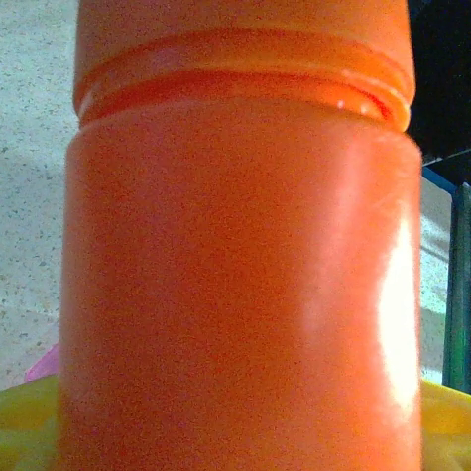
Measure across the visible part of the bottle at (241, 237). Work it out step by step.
True span ≈ 5.1 cm
Edges: (64, 237), (418, 237)
Span in the image = 418 − 64 = 354 px
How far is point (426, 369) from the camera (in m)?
0.34
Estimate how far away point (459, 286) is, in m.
0.44
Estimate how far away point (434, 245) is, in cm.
46.7
